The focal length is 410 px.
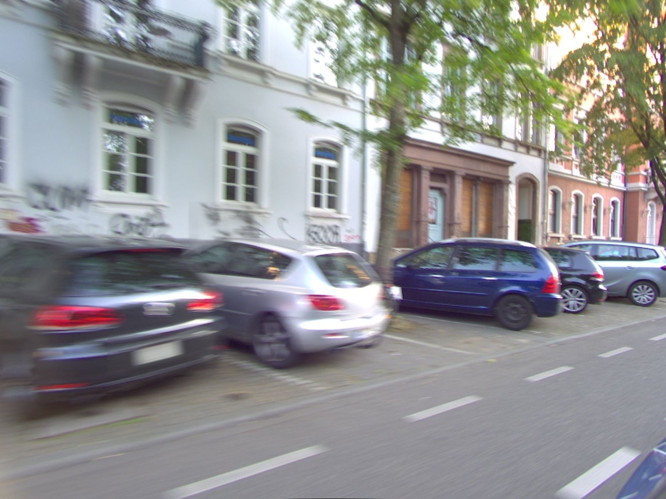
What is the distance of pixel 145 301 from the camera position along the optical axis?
11.6ft

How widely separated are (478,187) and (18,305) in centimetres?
1583

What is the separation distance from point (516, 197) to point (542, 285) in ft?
38.2

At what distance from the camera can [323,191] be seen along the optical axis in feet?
40.4

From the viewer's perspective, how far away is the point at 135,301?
3.46 m

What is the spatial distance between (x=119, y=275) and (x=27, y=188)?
20.8 feet

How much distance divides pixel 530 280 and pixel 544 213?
44.6 ft

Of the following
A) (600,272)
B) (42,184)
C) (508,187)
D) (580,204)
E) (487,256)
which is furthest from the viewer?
(580,204)

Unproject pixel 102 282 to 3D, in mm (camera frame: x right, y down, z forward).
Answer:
(-1892, 260, 3411)

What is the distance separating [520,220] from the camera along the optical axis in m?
19.6

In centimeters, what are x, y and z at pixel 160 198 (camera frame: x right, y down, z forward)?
(-393, -111, 945)

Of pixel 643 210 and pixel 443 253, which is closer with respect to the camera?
pixel 443 253

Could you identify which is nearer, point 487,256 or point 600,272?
point 487,256

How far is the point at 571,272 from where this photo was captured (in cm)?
936

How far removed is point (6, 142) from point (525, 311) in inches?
401

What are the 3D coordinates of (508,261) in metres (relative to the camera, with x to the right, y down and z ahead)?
(3.24, 0.21, 7.63)

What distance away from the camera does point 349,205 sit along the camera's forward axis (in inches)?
497

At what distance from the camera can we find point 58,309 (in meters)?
3.18

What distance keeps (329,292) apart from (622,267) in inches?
398

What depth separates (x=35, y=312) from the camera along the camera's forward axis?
3308mm

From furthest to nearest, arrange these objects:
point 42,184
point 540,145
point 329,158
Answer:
point 540,145
point 329,158
point 42,184

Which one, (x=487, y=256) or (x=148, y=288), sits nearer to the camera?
(x=148, y=288)

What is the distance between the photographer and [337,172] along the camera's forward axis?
1249cm
